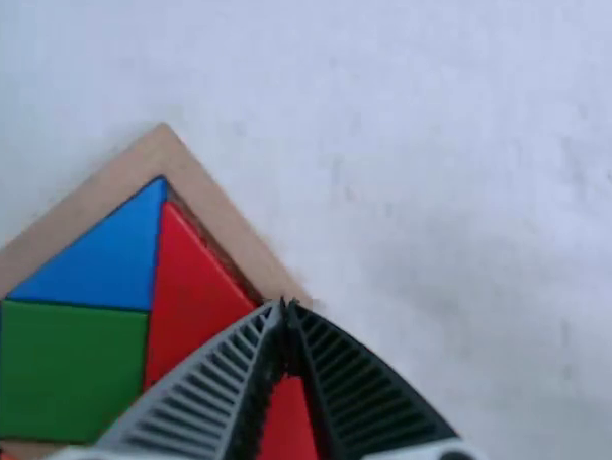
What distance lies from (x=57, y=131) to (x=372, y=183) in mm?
87

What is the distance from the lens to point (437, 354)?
0.14 meters

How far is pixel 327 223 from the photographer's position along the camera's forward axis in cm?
13.2

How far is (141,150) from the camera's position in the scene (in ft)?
0.38

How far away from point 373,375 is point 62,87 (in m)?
0.11

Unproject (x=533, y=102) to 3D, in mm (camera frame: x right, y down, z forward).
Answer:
(68, -38, 137)

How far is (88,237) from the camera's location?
114 mm

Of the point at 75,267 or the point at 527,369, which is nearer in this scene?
the point at 75,267

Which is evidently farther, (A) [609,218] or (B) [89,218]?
(A) [609,218]

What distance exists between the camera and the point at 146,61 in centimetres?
12.5

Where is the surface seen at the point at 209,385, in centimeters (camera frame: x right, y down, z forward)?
(-1.9, 3.1, 9.2)

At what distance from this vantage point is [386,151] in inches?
5.24

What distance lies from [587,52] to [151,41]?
0.13m

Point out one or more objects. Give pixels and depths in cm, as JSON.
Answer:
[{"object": "wooden tray", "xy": [159, 141], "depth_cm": 11.6}, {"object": "red triangle", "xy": [197, 296], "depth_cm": 11.8}]

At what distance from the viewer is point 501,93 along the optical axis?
13.6cm

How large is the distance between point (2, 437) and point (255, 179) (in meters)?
0.09

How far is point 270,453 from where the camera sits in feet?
0.41
